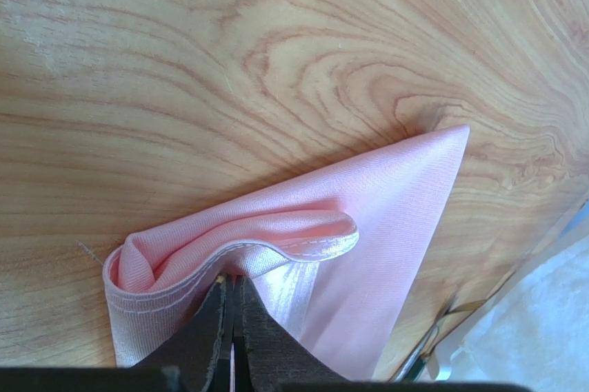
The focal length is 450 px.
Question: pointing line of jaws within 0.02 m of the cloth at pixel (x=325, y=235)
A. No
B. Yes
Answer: A

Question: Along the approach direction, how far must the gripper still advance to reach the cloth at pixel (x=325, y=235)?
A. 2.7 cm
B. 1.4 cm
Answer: B

